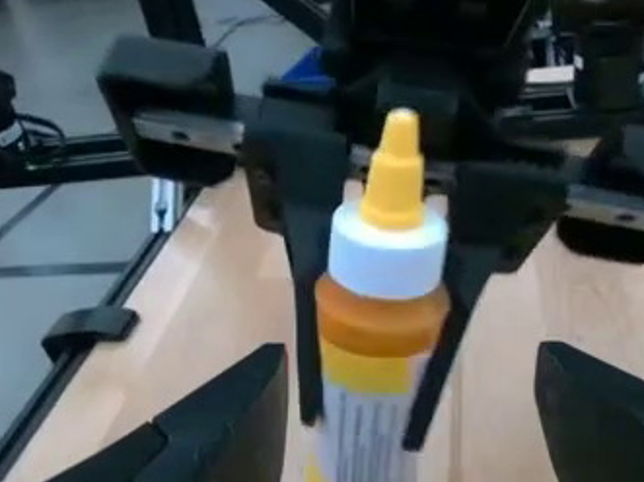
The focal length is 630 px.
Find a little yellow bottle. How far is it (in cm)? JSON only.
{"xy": [382, 302], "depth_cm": 15.2}
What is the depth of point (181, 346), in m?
0.388
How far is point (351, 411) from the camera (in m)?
0.168
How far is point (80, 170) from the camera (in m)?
0.631
